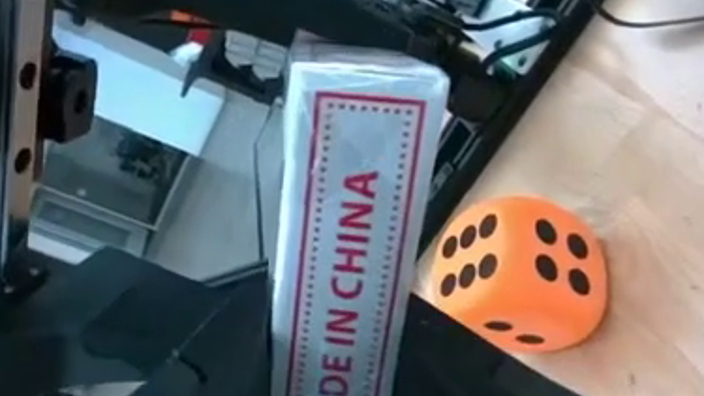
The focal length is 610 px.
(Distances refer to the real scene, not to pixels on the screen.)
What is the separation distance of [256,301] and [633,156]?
0.397 metres

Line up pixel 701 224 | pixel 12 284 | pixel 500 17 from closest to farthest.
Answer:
pixel 12 284 → pixel 701 224 → pixel 500 17

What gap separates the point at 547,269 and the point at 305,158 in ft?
1.097

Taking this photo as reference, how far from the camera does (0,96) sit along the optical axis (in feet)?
0.394

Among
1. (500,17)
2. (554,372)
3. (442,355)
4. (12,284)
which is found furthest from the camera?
(500,17)

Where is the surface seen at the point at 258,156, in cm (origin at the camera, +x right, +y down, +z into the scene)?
(-68.8, -29.6, 431.5)

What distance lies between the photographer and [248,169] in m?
4.329

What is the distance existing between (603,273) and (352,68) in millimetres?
372

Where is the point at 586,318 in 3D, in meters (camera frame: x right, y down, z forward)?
(0.138, 0.073, 0.389)

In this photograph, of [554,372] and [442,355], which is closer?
[442,355]

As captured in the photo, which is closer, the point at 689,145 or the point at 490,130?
the point at 689,145

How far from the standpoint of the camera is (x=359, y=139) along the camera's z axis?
73 millimetres

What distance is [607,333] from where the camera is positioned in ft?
1.298

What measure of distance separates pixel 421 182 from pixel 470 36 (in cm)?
57.0

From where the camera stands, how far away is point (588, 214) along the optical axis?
0.448 meters

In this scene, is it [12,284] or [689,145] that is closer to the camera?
[12,284]

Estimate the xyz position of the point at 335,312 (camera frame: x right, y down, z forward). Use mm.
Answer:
(-3, 15, 80)

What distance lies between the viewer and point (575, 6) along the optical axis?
521 millimetres

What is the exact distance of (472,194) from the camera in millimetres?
580

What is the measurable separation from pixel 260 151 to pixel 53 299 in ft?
13.915

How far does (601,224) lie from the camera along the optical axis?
0.434 metres

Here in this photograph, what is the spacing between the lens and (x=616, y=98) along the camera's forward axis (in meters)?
0.468
